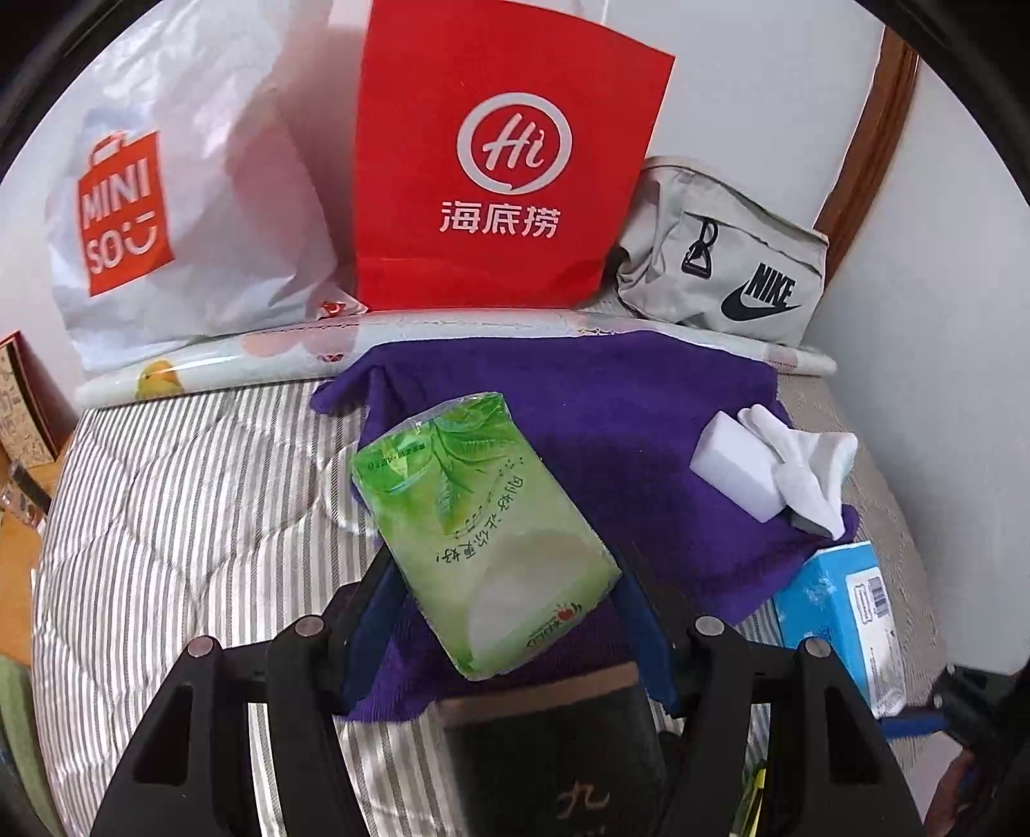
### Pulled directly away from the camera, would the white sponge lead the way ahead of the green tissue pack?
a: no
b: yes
b

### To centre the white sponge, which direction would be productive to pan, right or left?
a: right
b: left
a

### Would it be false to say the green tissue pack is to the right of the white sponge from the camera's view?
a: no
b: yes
b

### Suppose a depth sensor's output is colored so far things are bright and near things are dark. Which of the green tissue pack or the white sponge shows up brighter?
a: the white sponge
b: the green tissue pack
a

